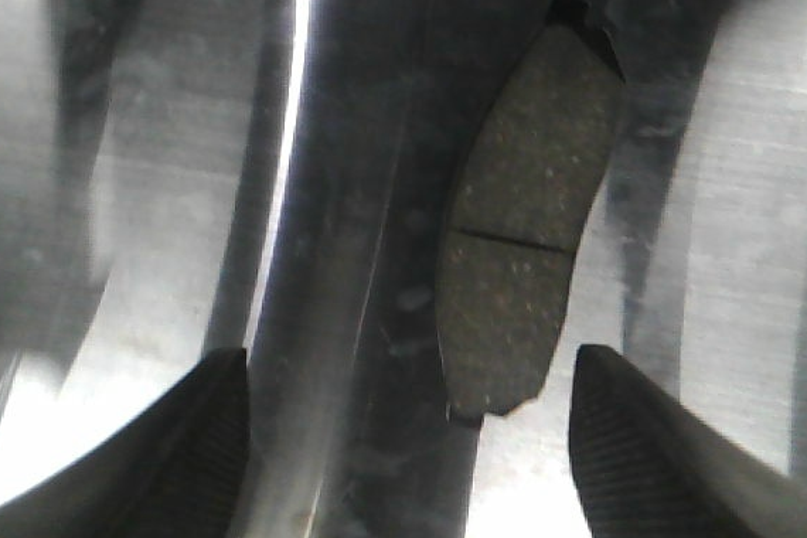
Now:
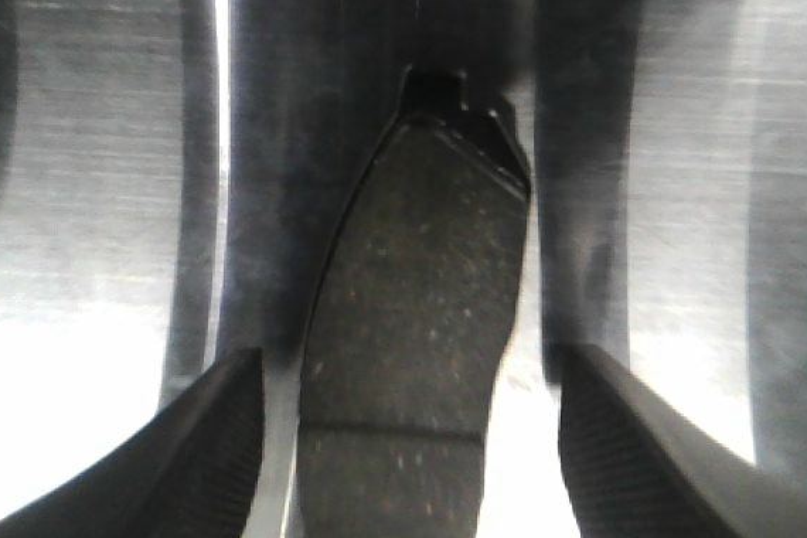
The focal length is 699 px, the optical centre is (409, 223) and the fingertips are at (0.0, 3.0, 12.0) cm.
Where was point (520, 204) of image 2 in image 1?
[619, 87]
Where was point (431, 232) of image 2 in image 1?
[558, 99]
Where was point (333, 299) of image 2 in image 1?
[486, 140]
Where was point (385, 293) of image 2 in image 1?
[521, 139]
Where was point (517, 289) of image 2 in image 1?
[610, 144]
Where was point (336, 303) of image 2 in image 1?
[487, 143]
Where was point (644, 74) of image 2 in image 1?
[731, 7]
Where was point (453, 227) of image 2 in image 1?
[574, 96]
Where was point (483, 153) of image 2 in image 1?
[598, 52]
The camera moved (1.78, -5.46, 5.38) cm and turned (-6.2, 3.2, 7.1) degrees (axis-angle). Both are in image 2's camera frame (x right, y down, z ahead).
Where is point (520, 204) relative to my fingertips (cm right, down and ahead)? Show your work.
In image 1: (619, 87)
Lens distortion: small
Without the rotation = (619, 87) rotated by (6.2, -3.2, -7.1) degrees = (559, -14)
Shift in y = -14 − 204 = -218 px
Pixels from centre = -14 − 223 = -237 px
Depth = (focal length × move down − pixels from centre × move ahead) / shift = (699 × (-5.46) − (-237) × 5.38) / (-218) = (-3816.54 − (-1275.06)) / (-218) = -2541.48 / (-218) = 11.7 cm
Right of the camera = (x − centre x) × depth / focal length = (520 − 409) × 11.7 / 699 = 1.9 cm
Down from the camera = (y − centre y) × depth / focal length = (204 − 223) × 11.7 / 699 = -0.3 cm
Offset = (right, down, depth) − fingertips = (1.9, -0.3, 11.7) − (0.0, 3.0, 12.0) = (1.9, -3.3, -0.3) cm
Between the fingers? no
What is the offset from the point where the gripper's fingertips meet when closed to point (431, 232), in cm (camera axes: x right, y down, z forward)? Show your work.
In image 1: (558, 99)
Lens distortion: small
Without the rotation = (558, 99) rotated by (6.2, -3.2, -7.1) degrees = (500, 5)
Shift in y = 5 − 232 = -227 px
Pixels from centre = 5 − 223 = -218 px
Depth = (focal length × move down − pixels from centre × move ahead) / shift = (699 × (-5.46) − (-218) × 5.38) / (-227) = (-3816.54 − (-1172.84)) / (-227) = -2643.7 / (-227) = 11.6 cm
Right of the camera = (x − centre x) × depth / focal length = (431 − 409) × 11.6 / 699 = 0.4 cm
Down from the camera = (y − centre y) × depth / focal length = (232 − 223) × 11.6 / 699 = 0.1 cm
Offset = (right, down, depth) − fingertips = (0.4, 0.1, 11.6) − (0.0, 3.0, 12.0) = (0.4, -2.9, -0.4) cm
Between the fingers? no
